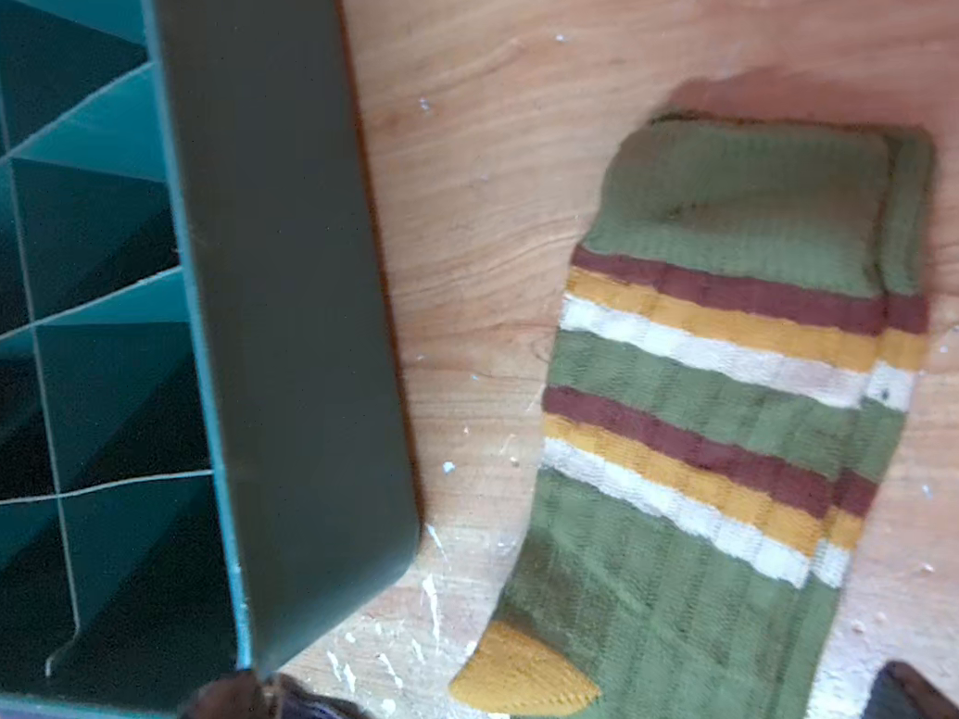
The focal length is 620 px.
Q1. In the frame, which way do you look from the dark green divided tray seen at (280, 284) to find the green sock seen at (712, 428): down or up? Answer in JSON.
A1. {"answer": "down"}

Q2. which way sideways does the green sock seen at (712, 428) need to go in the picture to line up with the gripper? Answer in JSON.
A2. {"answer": "left"}

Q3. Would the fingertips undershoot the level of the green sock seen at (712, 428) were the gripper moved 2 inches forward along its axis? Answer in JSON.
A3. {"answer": true}

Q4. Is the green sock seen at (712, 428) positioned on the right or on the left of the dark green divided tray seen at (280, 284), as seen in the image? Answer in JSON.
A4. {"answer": "right"}

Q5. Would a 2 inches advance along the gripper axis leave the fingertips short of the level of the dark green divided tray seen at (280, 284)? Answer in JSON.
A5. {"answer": true}

